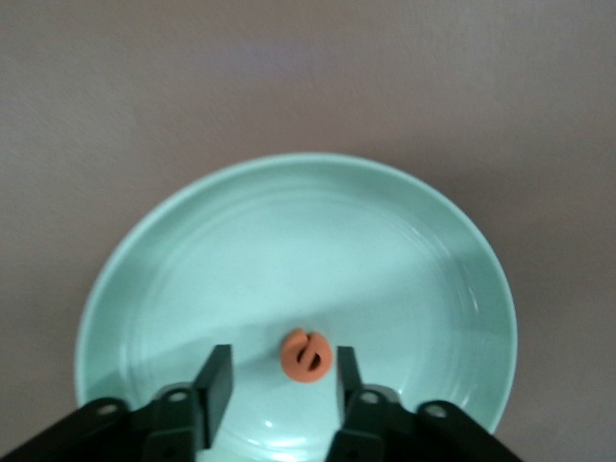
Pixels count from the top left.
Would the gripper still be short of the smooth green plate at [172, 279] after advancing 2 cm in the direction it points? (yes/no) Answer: No.
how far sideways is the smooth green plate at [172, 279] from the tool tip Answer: Close to 5.1 cm to the left.
